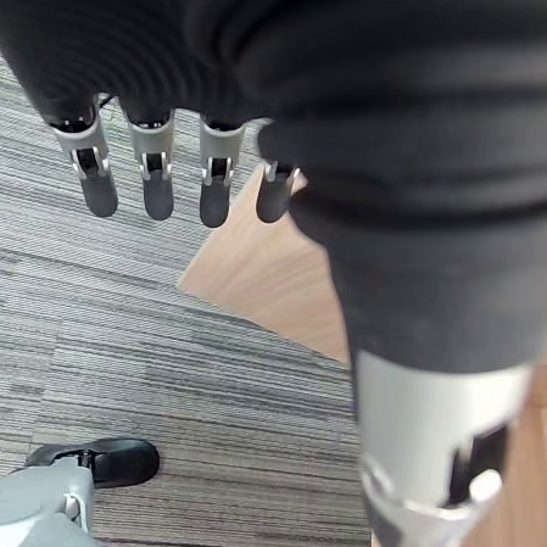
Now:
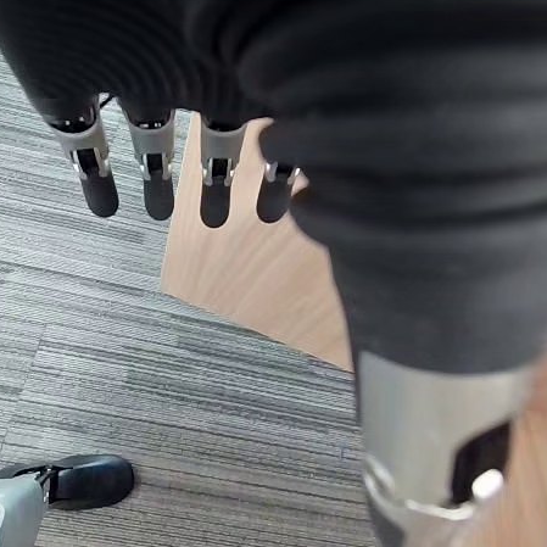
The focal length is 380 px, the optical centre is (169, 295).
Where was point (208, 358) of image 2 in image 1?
[221, 353]
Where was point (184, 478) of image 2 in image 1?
[201, 467]
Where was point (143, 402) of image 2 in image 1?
[161, 398]
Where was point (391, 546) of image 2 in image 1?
on the gripper
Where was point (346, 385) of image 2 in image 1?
[344, 375]
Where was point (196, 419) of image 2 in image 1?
[211, 412]
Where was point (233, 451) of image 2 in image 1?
[244, 440]
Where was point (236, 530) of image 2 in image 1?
[248, 510]
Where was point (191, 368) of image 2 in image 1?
[206, 363]
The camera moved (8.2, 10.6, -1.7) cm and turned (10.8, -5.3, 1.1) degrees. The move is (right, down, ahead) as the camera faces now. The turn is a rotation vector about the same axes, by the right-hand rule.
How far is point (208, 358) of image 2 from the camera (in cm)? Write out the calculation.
In image 1: (221, 353)
Lens distortion: small
With the camera's turn undone = (221, 353) rotated by (-10.8, 5.3, -1.1) degrees = (263, 430)
Shift in y = 430 − 358 = 72 px
Pixels from centre = 430 − 295 = 135 px
Depth = (focal length × move down − pixels from centre × move ahead) / shift = (380 × 10.6 − 135 × (-1.7)) / 72 = (4028 − (-229.5)) / 72 = 4257.5 / 72 = 59.1 cm
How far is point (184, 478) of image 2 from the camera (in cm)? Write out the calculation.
In image 1: (201, 467)
Lens distortion: small
With the camera's turn undone = (201, 467) rotated by (-10.8, 5.3, -1.1) degrees = (247, 565)
Shift in y = 565 − 478 = 87 px
Pixels from centre = 565 − 295 = 270 px
Depth = (focal length × move down − pixels from centre × move ahead) / shift = (380 × 10.6 − 270 × (-1.7)) / 87 = (4028 − (-459)) / 87 = 4487 / 87 = 51.6 cm
